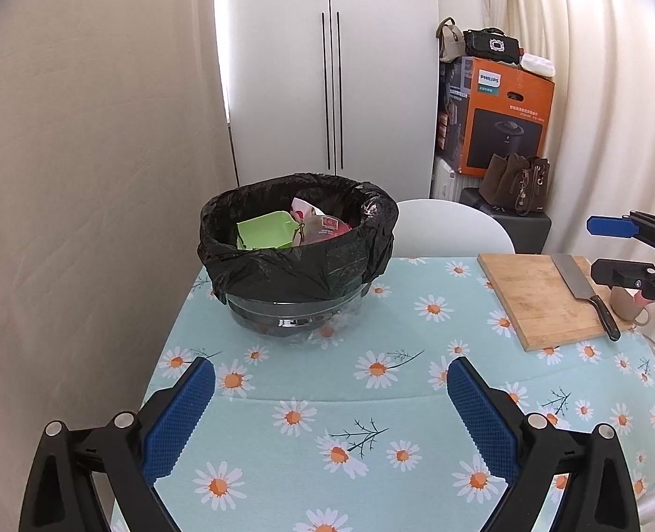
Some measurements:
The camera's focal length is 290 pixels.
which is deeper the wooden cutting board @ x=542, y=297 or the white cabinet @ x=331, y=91 The white cabinet
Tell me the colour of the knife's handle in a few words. It is black.
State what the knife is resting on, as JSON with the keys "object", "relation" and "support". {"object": "knife", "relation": "on", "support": "cutting board"}
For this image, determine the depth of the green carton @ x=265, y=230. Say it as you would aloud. Forty-three centimetres
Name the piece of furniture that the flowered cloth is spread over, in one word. Table
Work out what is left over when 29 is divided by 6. A remainder of 5
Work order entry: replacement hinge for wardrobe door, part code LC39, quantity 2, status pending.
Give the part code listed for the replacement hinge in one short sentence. The part code for the replacement hinge is LC39.
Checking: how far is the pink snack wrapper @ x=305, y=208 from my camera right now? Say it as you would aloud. Forty-seven centimetres
